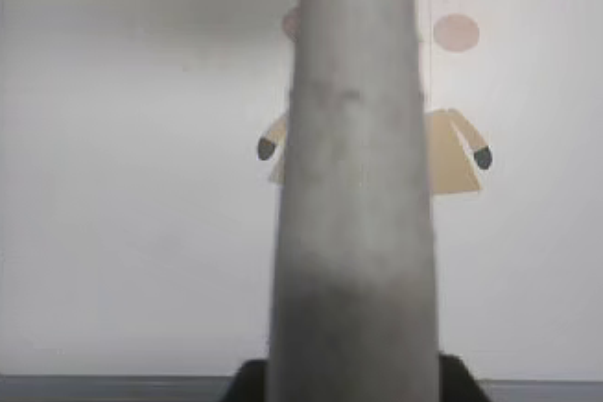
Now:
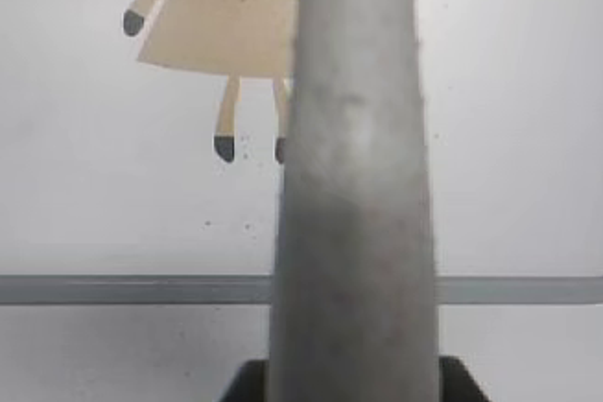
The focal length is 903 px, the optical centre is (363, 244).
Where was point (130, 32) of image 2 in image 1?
[263, 156]
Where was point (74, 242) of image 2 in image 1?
[206, 346]
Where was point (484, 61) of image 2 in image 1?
[581, 182]
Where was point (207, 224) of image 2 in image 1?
hidden
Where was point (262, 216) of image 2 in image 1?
hidden
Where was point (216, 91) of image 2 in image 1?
hidden
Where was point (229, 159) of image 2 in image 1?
hidden
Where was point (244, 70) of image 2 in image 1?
hidden
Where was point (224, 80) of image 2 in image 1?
hidden
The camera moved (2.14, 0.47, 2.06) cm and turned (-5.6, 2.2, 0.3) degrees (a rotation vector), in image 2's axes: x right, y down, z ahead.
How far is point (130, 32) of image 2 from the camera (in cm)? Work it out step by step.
Match in image 1: (263, 156)
Lens distortion: small
With the camera's turn undone = (263, 156) rotated by (5.6, -2.2, -0.3) degrees = (225, 66)
Parallax in x = 225 - 130 = 95 px
Pixels from centre = 225 - 363 = -138 px
Depth = (focal length * move right - pixels from centre * move ahead) / parallax = (903 * 2.14 - (-138) * 2.06) / 95 = (1932.42 - (-284.28)) / 95 = 2216.7 / 95 = 23.3 cm
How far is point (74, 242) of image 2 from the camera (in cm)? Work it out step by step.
Match in image 1: (206, 346)
Lens distortion: small
With the camera's turn undone = (206, 346) rotated by (5.6, -2.2, -0.3) degrees = (171, 259)
Parallax in x = 171 - 74 = 97 px
Pixels from centre = 171 - 363 = -192 px
Depth = (focal length * move right - pixels from centre * move ahead) / parallax = (903 * 2.14 - (-192) * 2.06) / 97 = (1932.42 - (-395.52)) / 97 = 2327.94 / 97 = 24.0 cm
